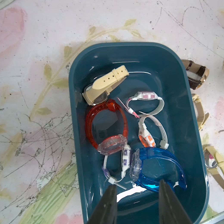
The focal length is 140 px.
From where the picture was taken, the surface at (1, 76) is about 24.7 centimetres away.
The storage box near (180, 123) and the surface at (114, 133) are 10.9 centimetres apart.
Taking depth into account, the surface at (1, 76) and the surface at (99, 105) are 14.8 centimetres apart.
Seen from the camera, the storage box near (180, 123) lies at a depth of 22.0 centimetres.
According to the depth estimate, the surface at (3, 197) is 22.5 centimetres from the camera.
